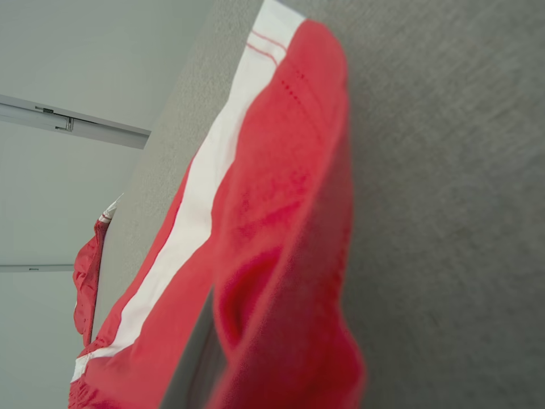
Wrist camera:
Can you tell how far the surface at <22, 307> is from the camera (inches)?
40 inches.
Can you tell how far the surface at <479, 26> is from the camera (inches)?
3 inches.
Can you tell how far the surface at <451, 163> is from the camera (inches)?
3 inches.
Can you tell how far the surface at <389, 112> is from the camera (inches)?
4 inches.
Can you tell how far the surface at <407, 101> is from the camera (inches)?
4 inches.
